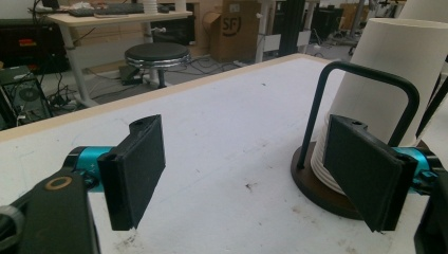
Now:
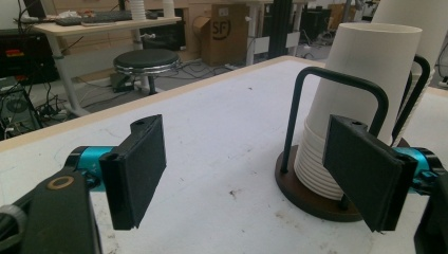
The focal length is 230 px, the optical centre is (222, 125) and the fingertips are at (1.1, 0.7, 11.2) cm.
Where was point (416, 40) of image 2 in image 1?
out of view
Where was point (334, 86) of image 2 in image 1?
[360, 82]
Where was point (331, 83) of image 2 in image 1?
[357, 78]
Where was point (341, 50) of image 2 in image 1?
[370, 45]
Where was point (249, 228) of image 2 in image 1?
[266, 221]
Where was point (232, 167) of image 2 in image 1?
[248, 161]
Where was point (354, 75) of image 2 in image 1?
[383, 70]
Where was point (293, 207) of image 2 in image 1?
[309, 203]
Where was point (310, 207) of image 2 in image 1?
[327, 204]
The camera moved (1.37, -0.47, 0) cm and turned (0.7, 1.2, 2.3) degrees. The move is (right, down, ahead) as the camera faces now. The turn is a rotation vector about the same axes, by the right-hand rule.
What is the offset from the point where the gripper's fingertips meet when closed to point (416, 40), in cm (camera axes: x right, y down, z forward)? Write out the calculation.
Match in image 1: out of view, so can't triangulate
Estimated depth: about 15.9 cm
Right of the camera: about 13.6 cm
Down from the camera: about -6.0 cm
Offset = (right, down, depth) - fingertips = (13.6, -6.0, 15.9) - (1.1, 0.7, 11.2) = (12.5, -6.7, 4.7) cm
Between the fingers? no
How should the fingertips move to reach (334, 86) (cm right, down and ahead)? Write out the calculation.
Match in image 1: (360, 82)
Lens distortion: small
Corrected for the turn = (360, 82) rotated by (-0.7, -1.2, -2.3) degrees = (351, 80)
Parallax in x = 351 - 334 = 17 px
Pixels from centre = 351 - 222 = 129 px
Depth = (focal length * move right - pixels from centre * move ahead) / parallax = (230 * 1.37 - 129 * 0) / 17 = (315.1 - 0) / 17 = 315.1 / 17 = 18.5 cm
Right of the camera = (x - centre x) * depth / focal length = (334 - 222) * 18.5 / 230 = 9.0 cm
Down from the camera = (y - centre y) * depth / focal length = (86 - 125) * 18.5 / 230 = -3.1 cm
Offset = (right, down, depth) - fingertips = (9.0, -3.1, 18.5) - (1.1, 0.7, 11.2) = (7.9, -3.8, 7.3) cm
Between the fingers? no
